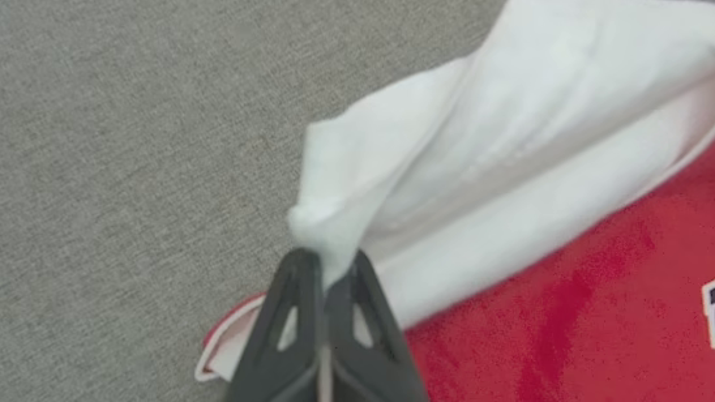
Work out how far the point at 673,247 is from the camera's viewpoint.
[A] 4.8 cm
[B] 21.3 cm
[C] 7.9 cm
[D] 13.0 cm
B

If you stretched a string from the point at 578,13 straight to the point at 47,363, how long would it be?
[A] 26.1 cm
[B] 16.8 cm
B

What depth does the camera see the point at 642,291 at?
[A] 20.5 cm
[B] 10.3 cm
A

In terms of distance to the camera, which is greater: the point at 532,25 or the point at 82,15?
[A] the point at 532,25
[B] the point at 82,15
B

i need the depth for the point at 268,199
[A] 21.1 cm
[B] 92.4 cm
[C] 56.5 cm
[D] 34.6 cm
A

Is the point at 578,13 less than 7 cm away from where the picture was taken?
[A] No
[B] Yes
A

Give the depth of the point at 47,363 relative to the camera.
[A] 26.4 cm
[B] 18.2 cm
B

